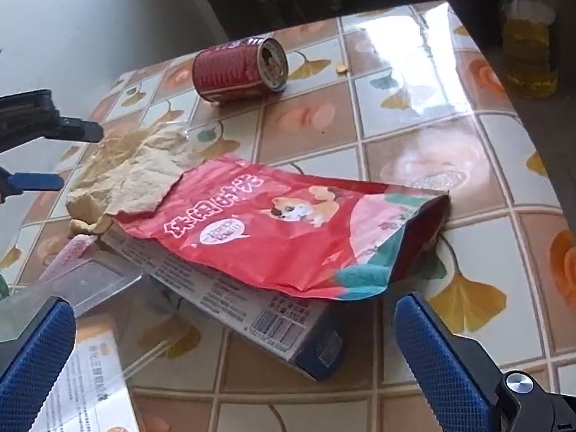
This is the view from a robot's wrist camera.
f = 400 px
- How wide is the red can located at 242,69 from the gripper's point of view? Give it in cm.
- 6.3 centimeters
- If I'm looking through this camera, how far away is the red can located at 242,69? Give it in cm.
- 39.7 centimeters
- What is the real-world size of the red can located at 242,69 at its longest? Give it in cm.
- 10.6 centimeters
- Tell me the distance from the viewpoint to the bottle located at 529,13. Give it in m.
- 0.674 meters
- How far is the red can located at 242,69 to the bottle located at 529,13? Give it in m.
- 0.791 meters
